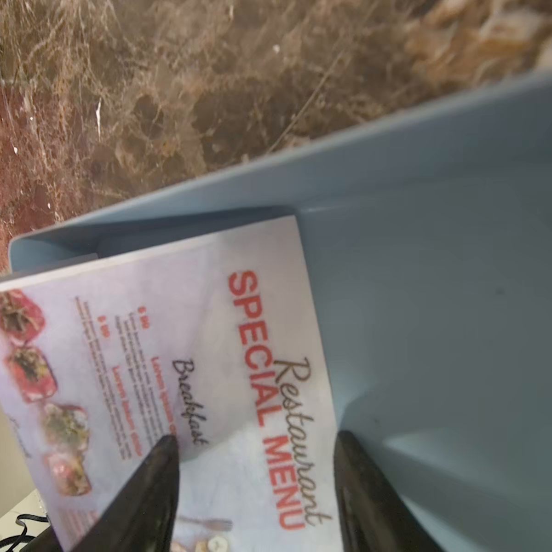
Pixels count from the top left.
Q: If the gripper were to line up with the menus located at (133, 347), would it shift left or right? Reply in plain English.
A: For alignment with the menus located at (133, 347), the direction of travel is left.
Q: How far into the scene is the menus located at (133, 347), counting from the camera? Reply in plain English.
A: The picture puts the menus located at (133, 347) at a depth of 91 mm.
